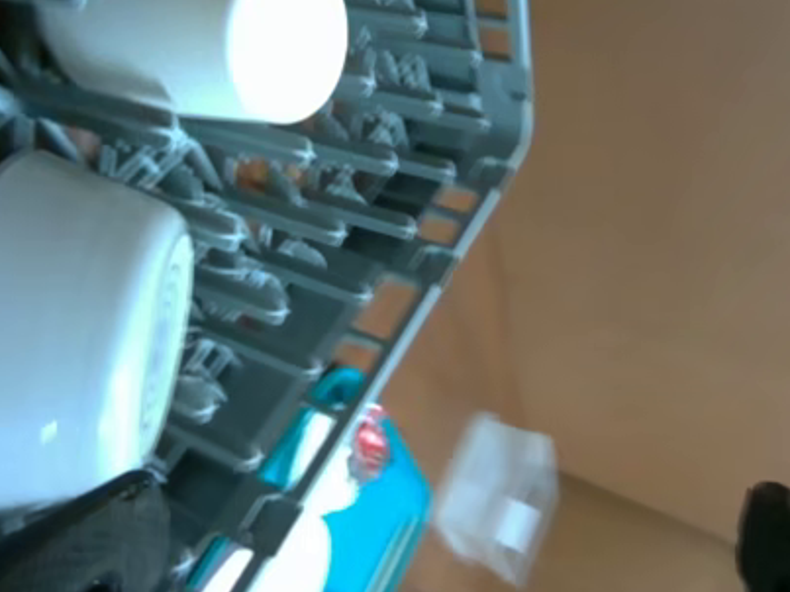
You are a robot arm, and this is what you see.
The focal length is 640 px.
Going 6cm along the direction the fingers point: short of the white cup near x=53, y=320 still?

Yep

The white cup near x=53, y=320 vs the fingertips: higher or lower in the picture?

Higher

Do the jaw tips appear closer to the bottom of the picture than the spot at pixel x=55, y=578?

Nope

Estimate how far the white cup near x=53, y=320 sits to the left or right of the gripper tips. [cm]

Left: 11.4cm

